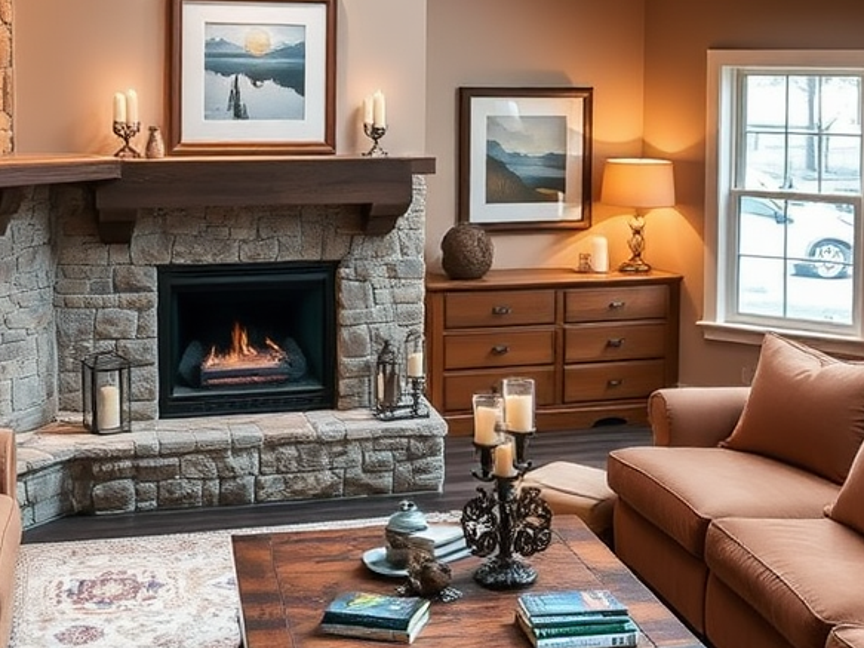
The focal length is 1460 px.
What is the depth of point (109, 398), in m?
6.11
